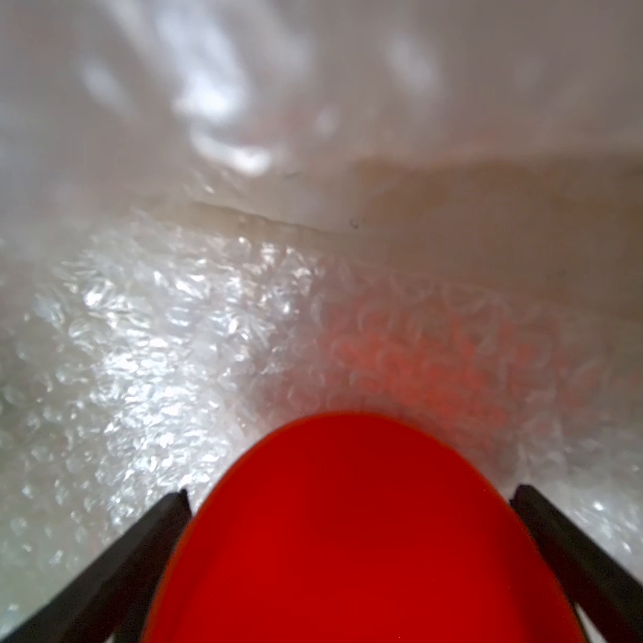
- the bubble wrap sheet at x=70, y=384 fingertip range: 9 centimetres
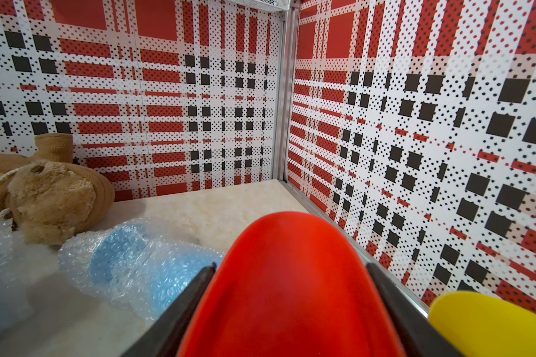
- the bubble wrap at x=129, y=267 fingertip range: 23 centimetres
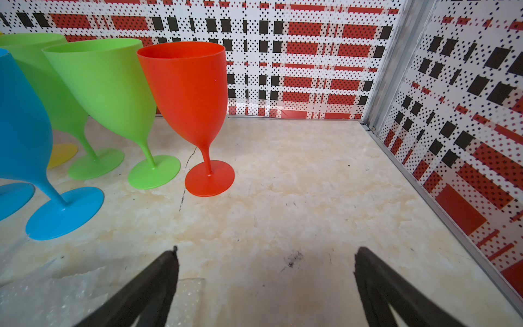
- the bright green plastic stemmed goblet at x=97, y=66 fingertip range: 22 centimetres
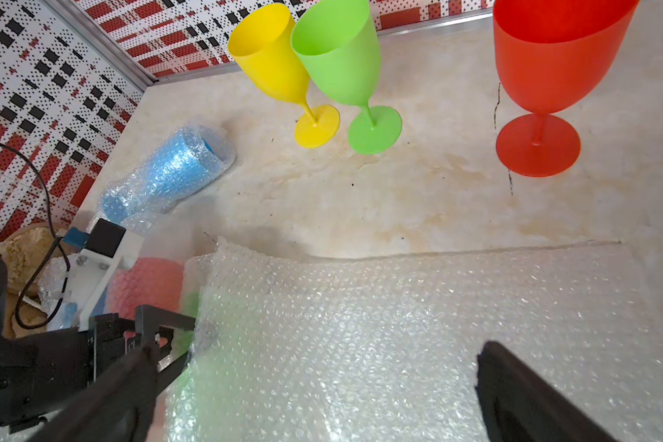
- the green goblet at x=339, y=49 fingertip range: 27 centimetres
